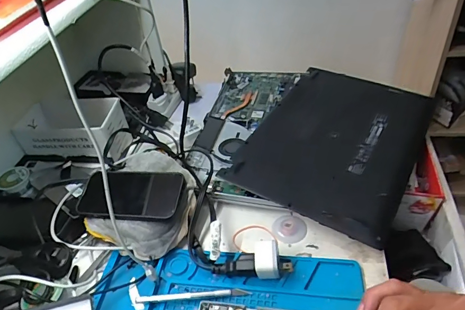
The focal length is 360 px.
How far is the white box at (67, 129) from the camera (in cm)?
65.8
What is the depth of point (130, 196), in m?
0.49
